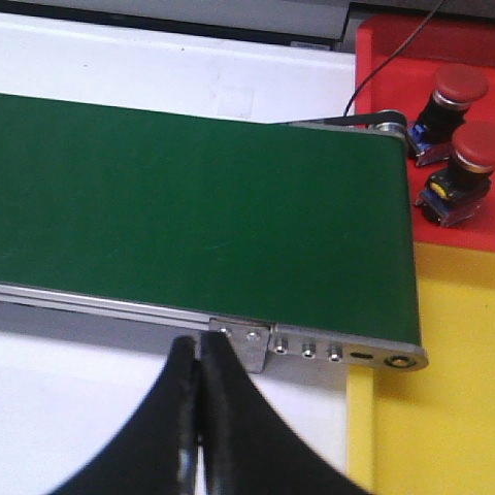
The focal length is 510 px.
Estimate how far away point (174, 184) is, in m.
0.322
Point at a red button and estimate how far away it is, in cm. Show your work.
Pixel: (461, 83)
Edge pixels: (435, 83), (487, 83)
Size in the image = 487 - 435 = 52 px
True size ~ 3.6 cm
Depth = focal length * true size / size in the image = 510 * 3.6 / 52 = 35.3 cm
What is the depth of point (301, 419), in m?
0.308
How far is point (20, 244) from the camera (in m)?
0.297
